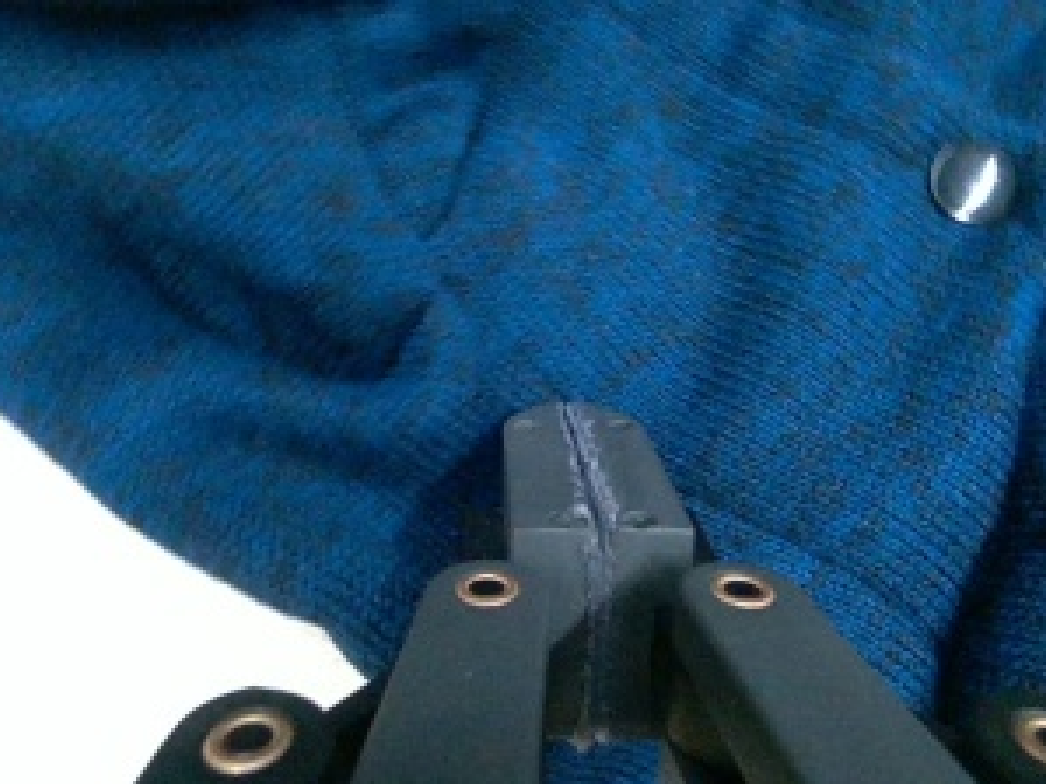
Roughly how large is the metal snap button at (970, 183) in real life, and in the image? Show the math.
Real span ≈ 1.4 cm
Edges: (970, 141), (970, 222)
Span in pixels = 222 - 141 = 81 px
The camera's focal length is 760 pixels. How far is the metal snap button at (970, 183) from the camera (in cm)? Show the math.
Distance = focal length × real span / span in pixels = 760 × 1.4 / 81 = 13.1 cm
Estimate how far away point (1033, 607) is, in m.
0.097
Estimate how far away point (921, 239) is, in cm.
13.5
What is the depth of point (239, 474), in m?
0.097
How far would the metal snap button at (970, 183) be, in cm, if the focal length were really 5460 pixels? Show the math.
Distance = focal length × real span / span in pixels = 5460 × 1.4 / 81 = 94.4 cm
